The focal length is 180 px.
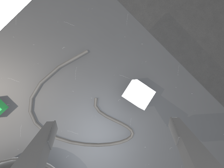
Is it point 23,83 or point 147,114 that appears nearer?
point 23,83

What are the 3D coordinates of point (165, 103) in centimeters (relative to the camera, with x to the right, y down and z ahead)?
(11.2, 4.0, 37.7)

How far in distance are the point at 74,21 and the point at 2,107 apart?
0.207 m

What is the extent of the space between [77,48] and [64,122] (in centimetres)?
14.8

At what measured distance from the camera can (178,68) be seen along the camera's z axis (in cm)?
38.0

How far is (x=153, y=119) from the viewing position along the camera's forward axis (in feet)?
1.229

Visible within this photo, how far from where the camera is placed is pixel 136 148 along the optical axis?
0.371 metres

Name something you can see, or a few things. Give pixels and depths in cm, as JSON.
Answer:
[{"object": "block", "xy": [138, 93], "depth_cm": 32.8}]

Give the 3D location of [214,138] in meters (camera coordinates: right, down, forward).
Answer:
(0.224, 0.118, 0.392)

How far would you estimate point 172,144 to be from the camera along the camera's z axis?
14.97 inches

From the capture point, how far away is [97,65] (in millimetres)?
359

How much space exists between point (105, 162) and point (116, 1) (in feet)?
1.075

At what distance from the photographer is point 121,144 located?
367mm

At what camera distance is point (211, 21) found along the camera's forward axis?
1275mm

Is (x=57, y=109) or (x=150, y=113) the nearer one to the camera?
(x=57, y=109)

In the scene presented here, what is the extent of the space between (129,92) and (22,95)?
20.5 centimetres

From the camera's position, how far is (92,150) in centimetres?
36.0
